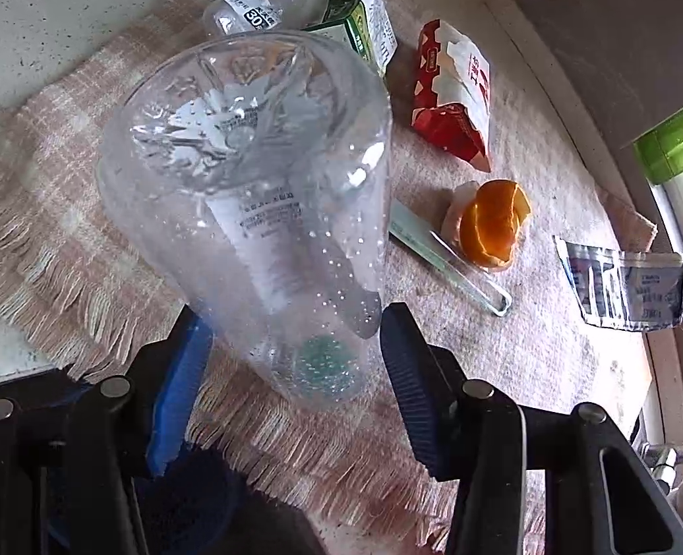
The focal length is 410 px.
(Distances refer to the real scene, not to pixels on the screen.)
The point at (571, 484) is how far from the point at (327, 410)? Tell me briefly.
Just about 0.182 m.
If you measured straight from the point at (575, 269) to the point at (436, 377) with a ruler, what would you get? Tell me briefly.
Roughly 0.391 m.
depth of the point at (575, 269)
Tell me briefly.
0.397 m or so.
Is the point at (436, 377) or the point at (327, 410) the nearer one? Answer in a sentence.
That's the point at (436, 377).
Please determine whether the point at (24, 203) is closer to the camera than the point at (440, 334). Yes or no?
Yes
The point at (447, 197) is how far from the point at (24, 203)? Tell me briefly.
0.307 m
